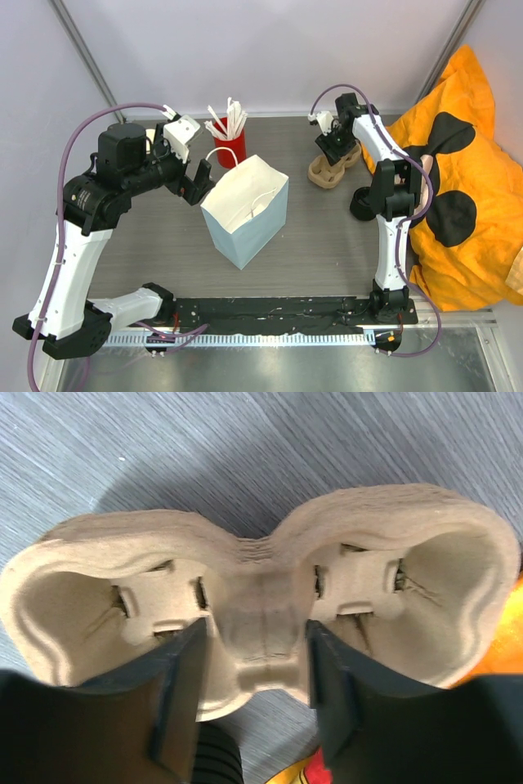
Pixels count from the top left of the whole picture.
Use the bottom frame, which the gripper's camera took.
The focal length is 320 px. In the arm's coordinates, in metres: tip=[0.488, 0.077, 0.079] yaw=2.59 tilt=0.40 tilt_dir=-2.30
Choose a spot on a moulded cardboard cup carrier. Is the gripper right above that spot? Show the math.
Moulded cardboard cup carrier: pixel (262, 596)
Spot straight below the gripper: (256, 626)
Gap right in the image: about 0.002 m
Gap up in the image: about 0.021 m
Image right, in the arm's axes = (cos(yaw), sin(yaw)) = (cos(2.59), sin(2.59)) = (-0.852, 0.524)
Image up, in the arm's axes = (-sin(yaw), cos(yaw)) = (-0.524, -0.852)
Move = gap right * image right + gap up * image up = 0.002 * (-0.852, 0.524) + 0.021 * (-0.524, -0.852) = (-0.013, -0.017) m
New position = tip + move = (0.488, 0.077) + (-0.013, -0.017) = (0.475, 0.060) m
Length of the move = sqrt((-0.013)^2 + (-0.017)^2) = 0.021 m
Lined up (within 0.02 m)? 0.021 >= 0.02, so no
